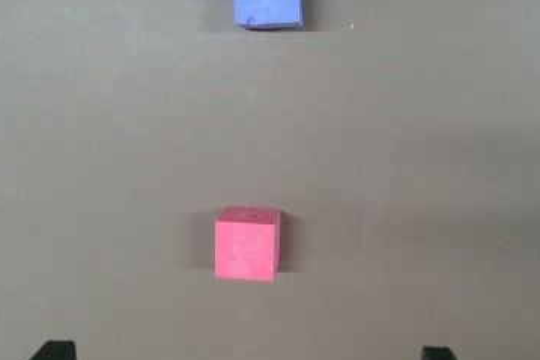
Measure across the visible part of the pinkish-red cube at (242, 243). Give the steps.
Actual span ≈ 6.6 cm
Edge pixels: (214, 242), (280, 245)
Span in pixels = sqrt((280 - 214)^2 + (245 - 242)^2) = 66 px
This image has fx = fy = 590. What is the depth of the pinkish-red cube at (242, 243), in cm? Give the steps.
Distance = focal length * actual span / span in pixels = 590 * 6.6 / 66 = 59.0 cm
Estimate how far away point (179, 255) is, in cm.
64.7
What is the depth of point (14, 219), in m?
0.66
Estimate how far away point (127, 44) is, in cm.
61.4
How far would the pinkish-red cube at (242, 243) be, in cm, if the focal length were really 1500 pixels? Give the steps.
Distance = focal length * actual span / span in pixels = 1500 * 6.6 / 66 = 150.0 cm
